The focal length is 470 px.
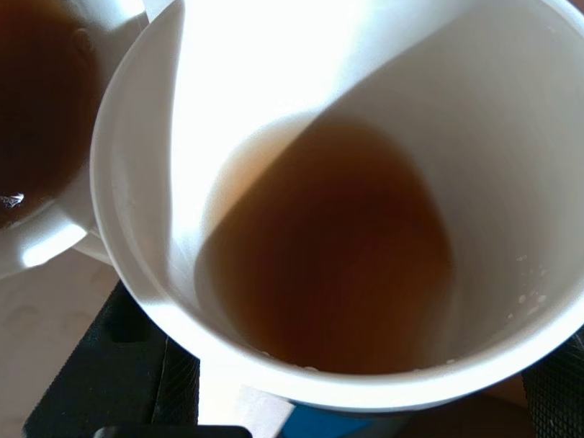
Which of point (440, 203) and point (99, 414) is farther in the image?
point (440, 203)

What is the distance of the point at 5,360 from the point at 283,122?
0.154 metres

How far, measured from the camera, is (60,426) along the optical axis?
0.214 ft

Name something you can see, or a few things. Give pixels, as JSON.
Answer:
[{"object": "wider white mug", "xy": [75, 235]}, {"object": "little reddish-brown tea", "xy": [328, 250]}, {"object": "small smooth white cup", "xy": [507, 141]}]

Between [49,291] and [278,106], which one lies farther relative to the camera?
[49,291]

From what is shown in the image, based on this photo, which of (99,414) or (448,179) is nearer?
(99,414)

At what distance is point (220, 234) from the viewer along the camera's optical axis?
4.06 inches

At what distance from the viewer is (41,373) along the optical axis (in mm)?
190

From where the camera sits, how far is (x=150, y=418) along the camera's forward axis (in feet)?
0.223

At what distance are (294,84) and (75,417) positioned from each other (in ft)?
0.221

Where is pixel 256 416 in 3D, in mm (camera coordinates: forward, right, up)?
(262, -20, -112)

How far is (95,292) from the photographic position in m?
0.202

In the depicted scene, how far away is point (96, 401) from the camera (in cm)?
6.9

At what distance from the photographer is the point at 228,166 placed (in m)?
0.097

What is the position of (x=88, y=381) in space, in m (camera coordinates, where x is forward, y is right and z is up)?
(0.071, -0.030, -0.024)

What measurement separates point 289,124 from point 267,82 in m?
0.014

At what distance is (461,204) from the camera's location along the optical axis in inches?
4.23
